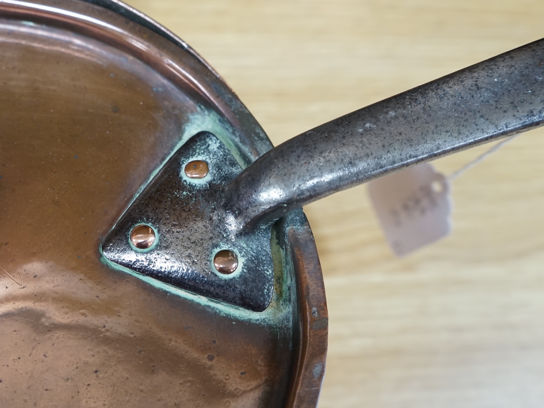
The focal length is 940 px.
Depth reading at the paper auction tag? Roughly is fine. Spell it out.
Twenty-one inches
